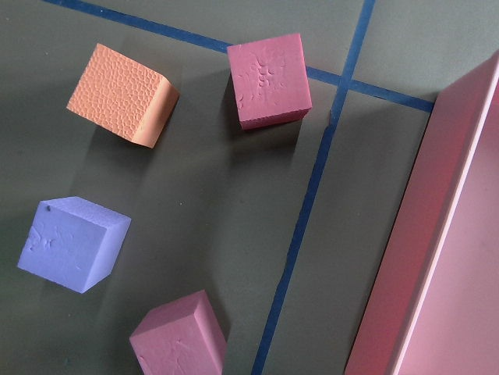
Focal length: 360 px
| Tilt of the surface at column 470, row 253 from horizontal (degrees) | 0 |
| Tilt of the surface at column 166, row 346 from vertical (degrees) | 89 |
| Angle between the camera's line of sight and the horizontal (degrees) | 87 |
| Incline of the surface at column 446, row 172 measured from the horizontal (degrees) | 85 |
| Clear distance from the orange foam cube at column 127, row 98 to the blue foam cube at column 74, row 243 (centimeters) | 6.8 |
